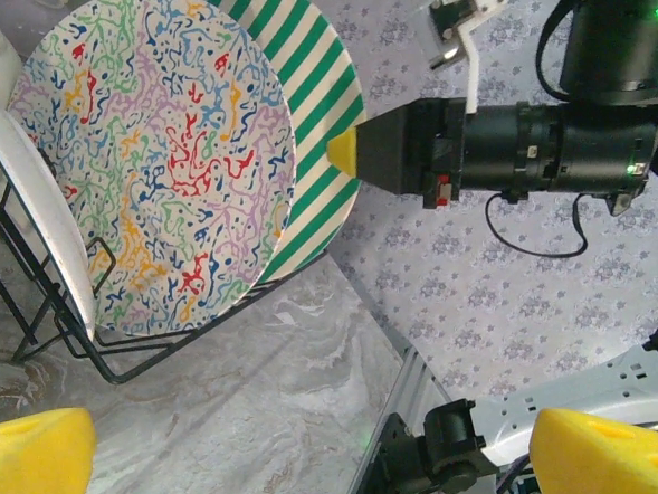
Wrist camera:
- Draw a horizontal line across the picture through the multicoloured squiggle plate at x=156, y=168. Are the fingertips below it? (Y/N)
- Y
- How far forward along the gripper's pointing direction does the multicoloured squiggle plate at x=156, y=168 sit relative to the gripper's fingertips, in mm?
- approximately 259 mm
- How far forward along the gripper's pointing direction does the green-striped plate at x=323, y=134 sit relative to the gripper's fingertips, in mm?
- approximately 272 mm
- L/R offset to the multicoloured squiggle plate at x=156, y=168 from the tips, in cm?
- 11.6 cm to the left
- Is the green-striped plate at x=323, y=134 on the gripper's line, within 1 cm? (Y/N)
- N
